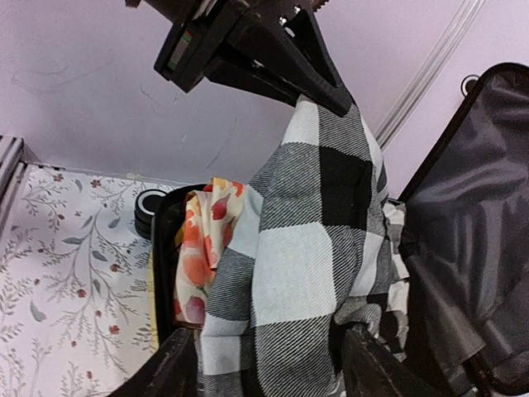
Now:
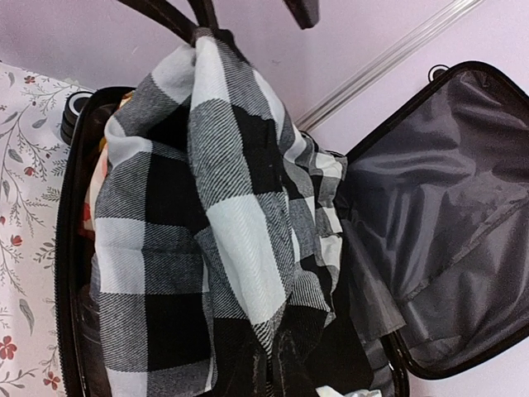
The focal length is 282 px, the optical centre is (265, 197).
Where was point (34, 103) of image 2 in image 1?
[105, 205]
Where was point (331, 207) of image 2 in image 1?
[397, 253]
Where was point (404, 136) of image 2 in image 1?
[453, 159]
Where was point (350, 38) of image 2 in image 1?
[380, 74]
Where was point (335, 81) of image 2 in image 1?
[377, 118]
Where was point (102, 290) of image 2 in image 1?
[206, 373]
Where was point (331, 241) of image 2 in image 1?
[398, 287]
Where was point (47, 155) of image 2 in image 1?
[128, 251]
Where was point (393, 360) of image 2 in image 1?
[476, 382]
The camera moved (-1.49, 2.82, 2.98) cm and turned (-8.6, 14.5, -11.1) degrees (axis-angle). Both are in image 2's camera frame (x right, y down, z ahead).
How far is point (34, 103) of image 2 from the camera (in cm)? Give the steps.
Same point in image 1: (105, 205)
Lens distortion: too large to triangulate
Estimated depth: about 26.3 cm
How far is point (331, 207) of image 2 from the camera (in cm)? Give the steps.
Same point in image 1: (397, 253)
Lens distortion: too large to triangulate
Estimated depth: about 34.1 cm
